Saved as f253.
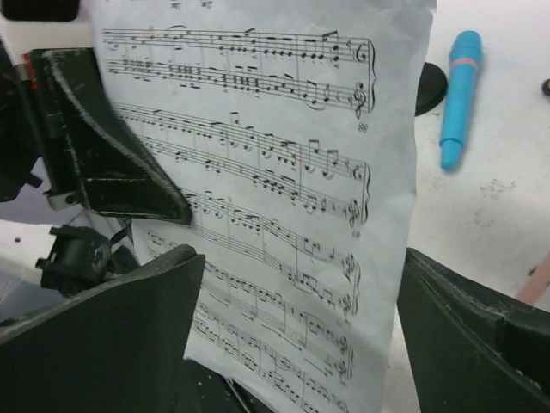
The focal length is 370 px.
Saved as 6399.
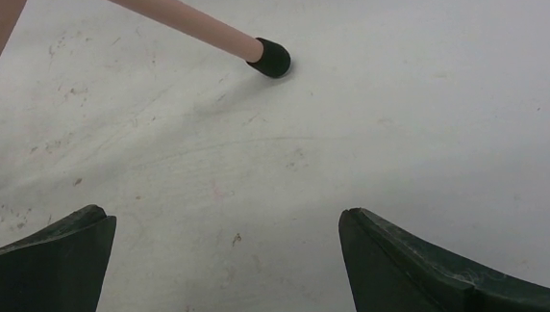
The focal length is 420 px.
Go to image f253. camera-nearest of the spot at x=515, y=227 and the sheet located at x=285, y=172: The sheet located at x=285, y=172
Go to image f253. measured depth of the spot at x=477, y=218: 414 millimeters
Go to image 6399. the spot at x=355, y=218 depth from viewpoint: 138 millimeters
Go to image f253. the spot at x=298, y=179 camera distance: 163 millimeters
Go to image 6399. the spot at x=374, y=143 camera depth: 234 millimeters
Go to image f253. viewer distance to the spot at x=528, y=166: 418 millimeters
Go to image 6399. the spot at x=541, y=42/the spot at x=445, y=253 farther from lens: The spot at x=541, y=42
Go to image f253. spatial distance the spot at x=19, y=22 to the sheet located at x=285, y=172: 180 millimeters
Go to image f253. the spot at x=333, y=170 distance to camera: 147 millimeters
